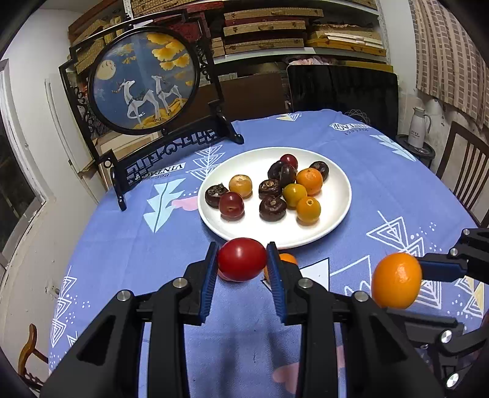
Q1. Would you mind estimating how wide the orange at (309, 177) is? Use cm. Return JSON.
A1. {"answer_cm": 4.4}

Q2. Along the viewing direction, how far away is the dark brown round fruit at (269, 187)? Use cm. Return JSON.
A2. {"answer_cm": 30.7}

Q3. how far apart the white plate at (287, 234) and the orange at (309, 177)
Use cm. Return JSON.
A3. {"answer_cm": 9.8}

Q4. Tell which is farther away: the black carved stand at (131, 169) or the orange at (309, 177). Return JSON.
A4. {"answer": "black carved stand"}

